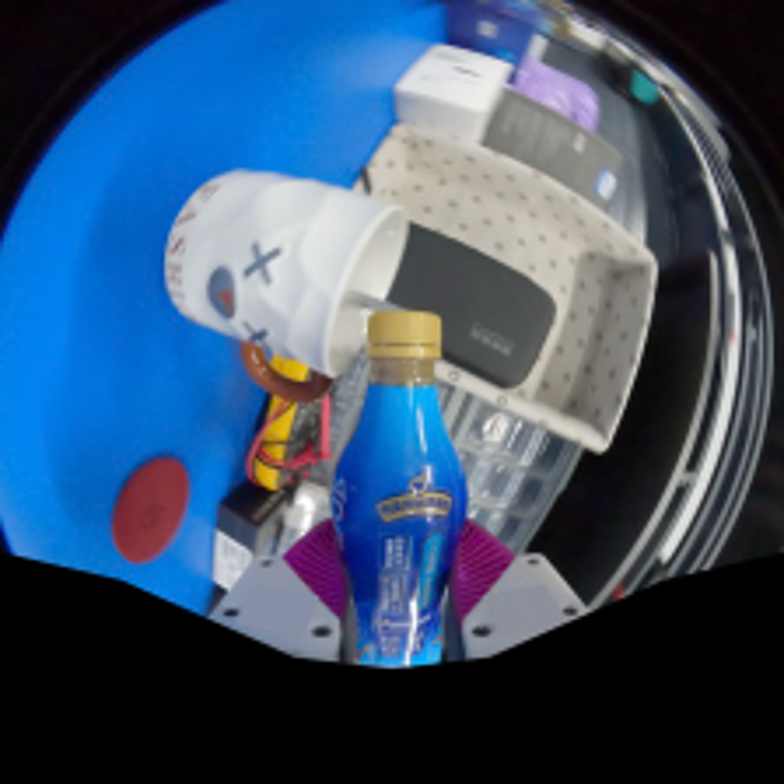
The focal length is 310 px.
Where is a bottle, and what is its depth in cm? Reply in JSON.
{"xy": [397, 488], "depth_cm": 9.6}
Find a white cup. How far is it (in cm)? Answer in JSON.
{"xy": [274, 264], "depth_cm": 9.0}
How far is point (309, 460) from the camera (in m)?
0.316
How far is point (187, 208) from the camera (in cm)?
9.1
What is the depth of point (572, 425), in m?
0.265
